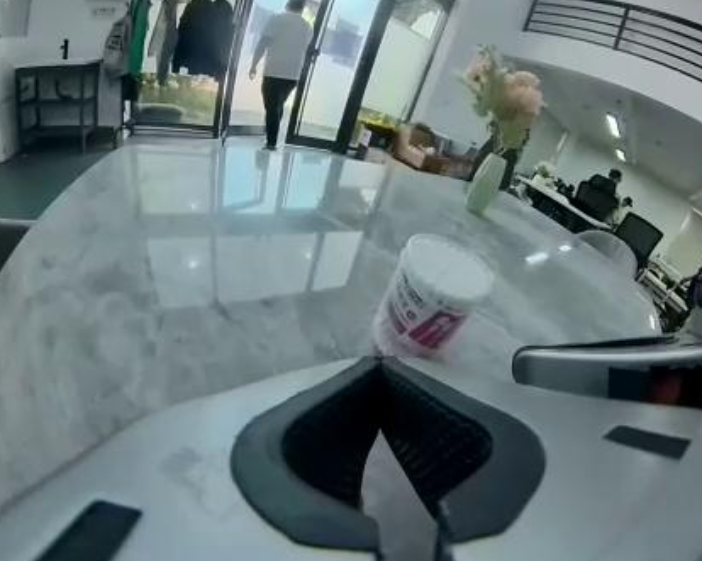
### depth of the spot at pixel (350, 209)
0.332 m.

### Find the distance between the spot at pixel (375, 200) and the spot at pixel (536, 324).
0.277 m.

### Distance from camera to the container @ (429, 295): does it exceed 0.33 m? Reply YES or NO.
NO.

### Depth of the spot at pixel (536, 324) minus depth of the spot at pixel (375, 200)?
-0.137 m.

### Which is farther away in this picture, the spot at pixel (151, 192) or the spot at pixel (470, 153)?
The spot at pixel (470, 153).

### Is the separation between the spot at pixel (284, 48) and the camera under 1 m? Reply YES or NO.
NO.

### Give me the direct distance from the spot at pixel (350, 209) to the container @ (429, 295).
0.228 m.

